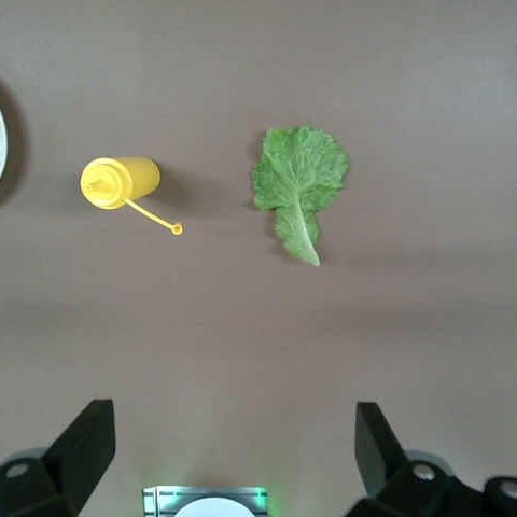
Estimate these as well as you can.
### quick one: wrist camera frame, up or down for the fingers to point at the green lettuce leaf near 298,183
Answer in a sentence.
In the wrist camera frame, the gripper points at the green lettuce leaf near 298,183 by going up.

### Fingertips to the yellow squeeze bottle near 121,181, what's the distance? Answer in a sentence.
From the fingertips, the distance to the yellow squeeze bottle near 121,181 comes to 28.2 centimetres.

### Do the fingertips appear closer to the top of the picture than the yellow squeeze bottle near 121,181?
No.

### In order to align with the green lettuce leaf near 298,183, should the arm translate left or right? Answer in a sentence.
To reach the green lettuce leaf near 298,183, the hand has to go right.

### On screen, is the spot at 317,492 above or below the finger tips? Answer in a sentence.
The spot at 317,492 appears below the finger tips in the photo.

